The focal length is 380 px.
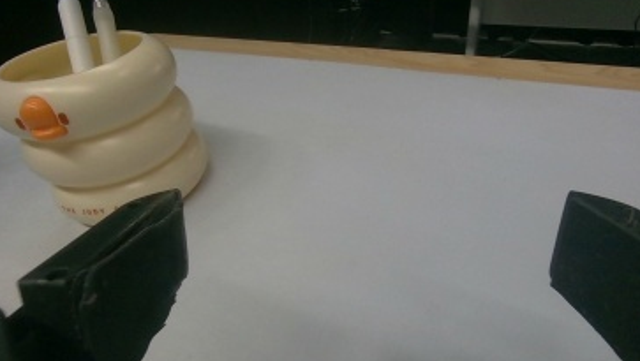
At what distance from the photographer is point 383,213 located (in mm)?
231

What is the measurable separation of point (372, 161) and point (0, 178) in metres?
0.302

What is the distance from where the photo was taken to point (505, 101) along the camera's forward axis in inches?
12.46

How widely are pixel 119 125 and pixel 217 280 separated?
0.100 m

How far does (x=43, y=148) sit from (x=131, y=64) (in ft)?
0.217

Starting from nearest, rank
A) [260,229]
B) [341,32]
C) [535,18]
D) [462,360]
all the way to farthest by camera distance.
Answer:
1. [462,360]
2. [260,229]
3. [535,18]
4. [341,32]

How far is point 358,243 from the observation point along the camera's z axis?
214 millimetres

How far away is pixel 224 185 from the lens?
0.272 m

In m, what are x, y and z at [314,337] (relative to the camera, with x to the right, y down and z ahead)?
(-0.002, 0.072, 0.174)

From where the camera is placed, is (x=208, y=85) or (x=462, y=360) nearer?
(x=462, y=360)

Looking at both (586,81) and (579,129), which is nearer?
(579,129)

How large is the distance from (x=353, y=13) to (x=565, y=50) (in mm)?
964

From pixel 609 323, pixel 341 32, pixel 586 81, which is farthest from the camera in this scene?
pixel 341 32

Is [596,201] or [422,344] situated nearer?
[596,201]

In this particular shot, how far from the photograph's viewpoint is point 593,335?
157 millimetres

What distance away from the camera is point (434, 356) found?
0.160 metres

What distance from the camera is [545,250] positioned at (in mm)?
194

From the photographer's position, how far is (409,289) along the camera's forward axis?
0.187 m

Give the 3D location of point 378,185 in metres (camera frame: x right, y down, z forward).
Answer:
(0.038, 0.004, 0.252)

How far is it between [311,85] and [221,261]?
224mm

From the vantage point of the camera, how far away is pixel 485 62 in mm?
425

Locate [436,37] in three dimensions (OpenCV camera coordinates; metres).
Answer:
(0.522, -0.640, 1.707)

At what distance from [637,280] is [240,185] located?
23.4 cm
